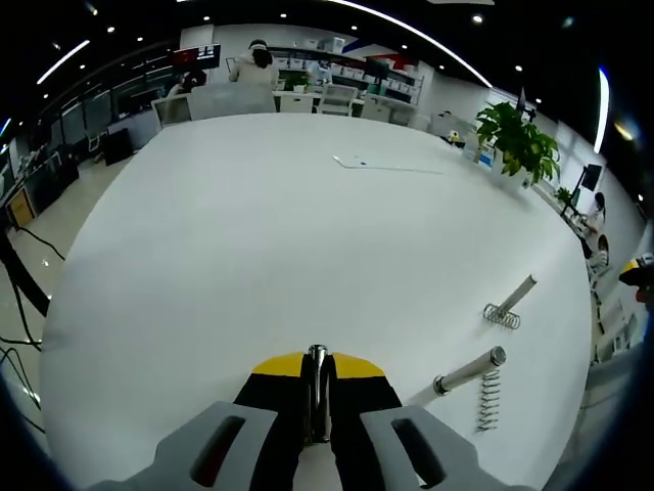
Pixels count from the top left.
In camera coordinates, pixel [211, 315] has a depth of 136 mm.
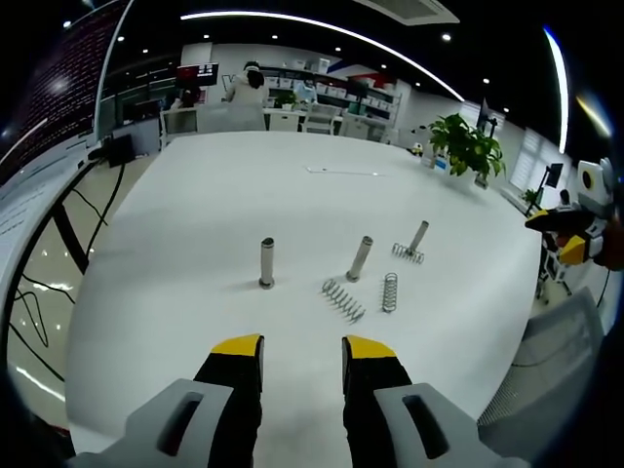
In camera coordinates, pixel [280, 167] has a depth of 502 mm.
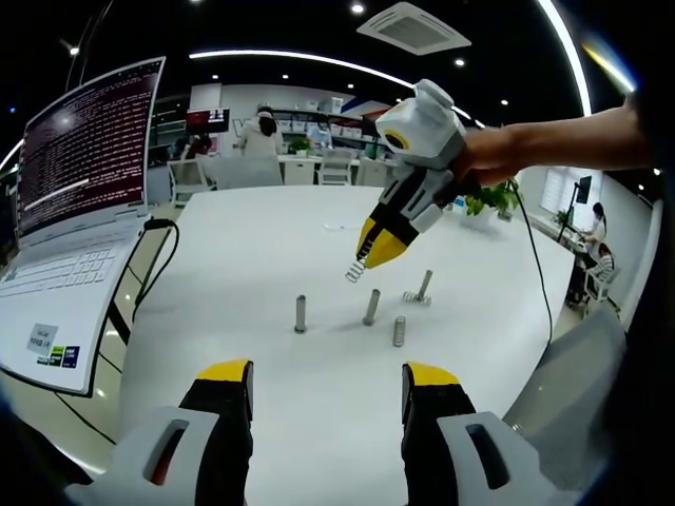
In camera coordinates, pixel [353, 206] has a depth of 863 mm.
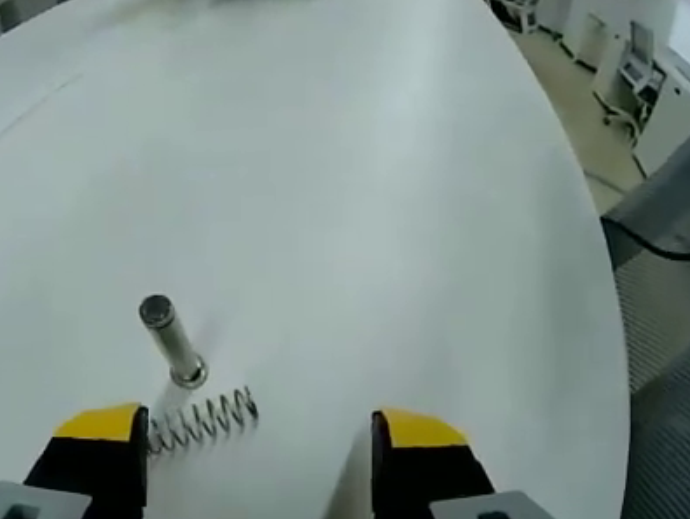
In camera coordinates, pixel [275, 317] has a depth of 173 mm.
